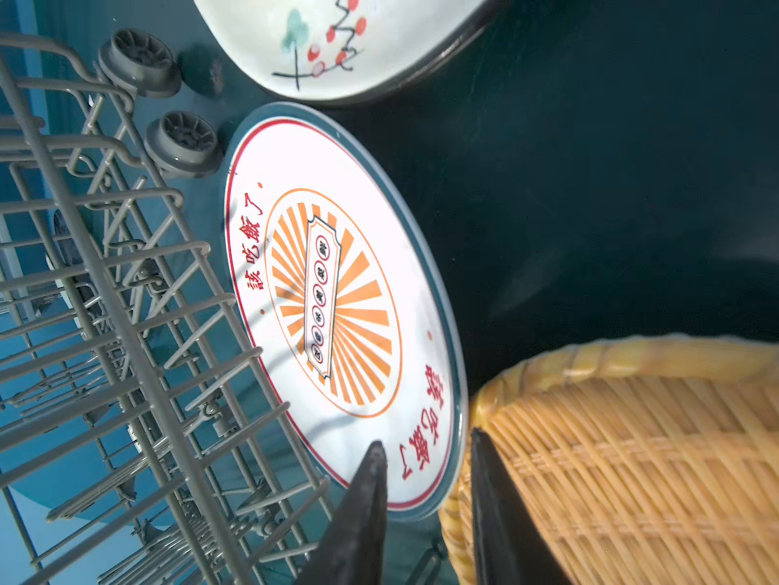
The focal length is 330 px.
Carrying the white sunburst plate at (344, 305) to the yellow woven plate at (695, 458) means a horizontal move to the right in the frame.
Vertical direction in the photo, the white sunburst plate at (344, 305) to the yellow woven plate at (695, 458): down.
Pushing the yellow woven plate at (695, 458) to the white sunburst plate at (344, 305) moves it, in depth from the camera, farther
